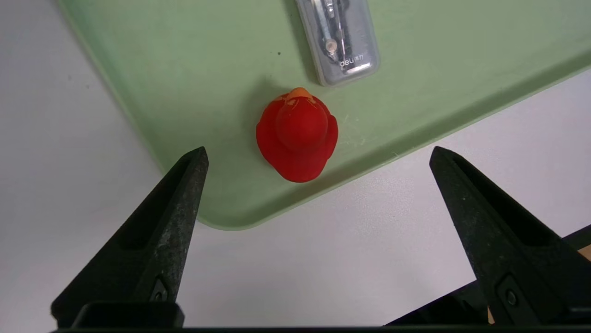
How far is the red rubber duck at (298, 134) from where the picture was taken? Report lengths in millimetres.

146mm

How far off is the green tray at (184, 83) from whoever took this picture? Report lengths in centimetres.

16.9cm

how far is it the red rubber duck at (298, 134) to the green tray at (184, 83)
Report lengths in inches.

2.9in

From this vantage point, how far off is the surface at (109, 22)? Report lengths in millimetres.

154mm

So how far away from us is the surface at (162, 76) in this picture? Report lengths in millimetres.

166mm

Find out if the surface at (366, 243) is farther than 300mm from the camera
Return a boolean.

False

